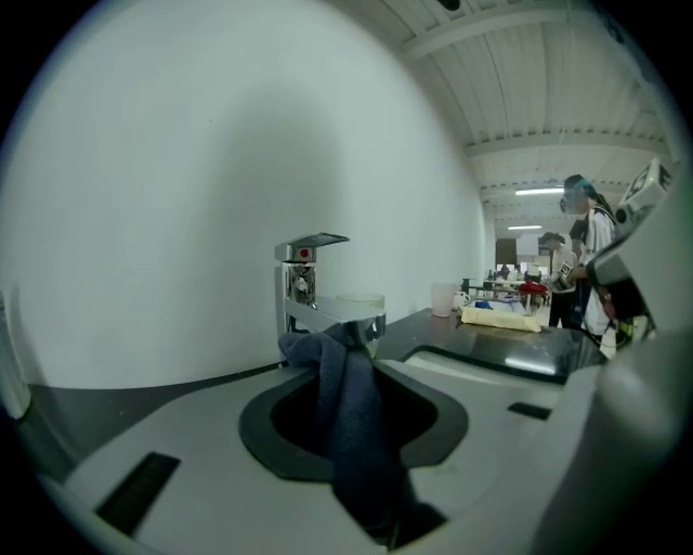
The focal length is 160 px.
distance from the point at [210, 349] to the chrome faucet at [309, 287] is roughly 16.7 centimeters
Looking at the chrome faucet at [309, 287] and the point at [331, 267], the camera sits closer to the chrome faucet at [309, 287].
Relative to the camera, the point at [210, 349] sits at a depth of 17.3 centimeters.
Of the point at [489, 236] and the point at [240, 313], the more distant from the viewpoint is the point at [489, 236].
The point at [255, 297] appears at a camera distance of 21.6 centimeters.
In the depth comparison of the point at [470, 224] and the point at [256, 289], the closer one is the point at [256, 289].
